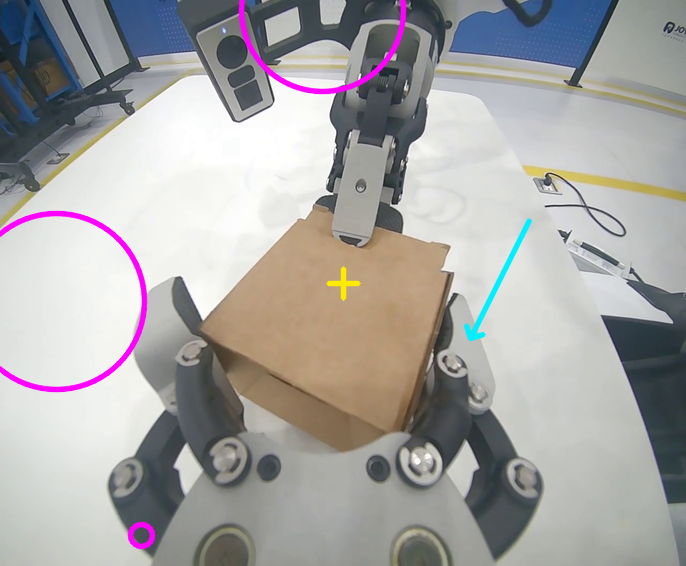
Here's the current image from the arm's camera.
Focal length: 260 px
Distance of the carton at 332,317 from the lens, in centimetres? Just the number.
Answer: 10.2
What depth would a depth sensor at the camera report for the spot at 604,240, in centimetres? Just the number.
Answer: 103.4
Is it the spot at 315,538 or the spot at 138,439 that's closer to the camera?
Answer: spot at 315,538
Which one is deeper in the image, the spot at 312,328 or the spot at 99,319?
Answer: spot at 99,319
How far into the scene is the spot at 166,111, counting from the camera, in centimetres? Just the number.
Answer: 40.3
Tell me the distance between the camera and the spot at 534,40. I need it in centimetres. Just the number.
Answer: 197.7
